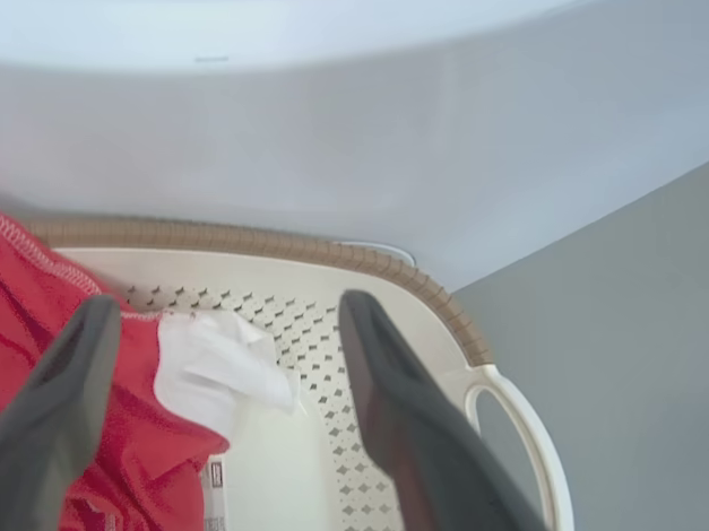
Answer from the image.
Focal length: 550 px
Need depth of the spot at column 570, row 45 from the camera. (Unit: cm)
18.0 cm
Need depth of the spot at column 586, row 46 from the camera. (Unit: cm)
18.1 cm
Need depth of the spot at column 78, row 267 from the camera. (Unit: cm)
22.8 cm
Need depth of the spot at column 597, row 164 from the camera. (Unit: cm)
25.6 cm
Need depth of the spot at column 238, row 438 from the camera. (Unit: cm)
33.9 cm
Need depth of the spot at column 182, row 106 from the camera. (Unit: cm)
17.1 cm
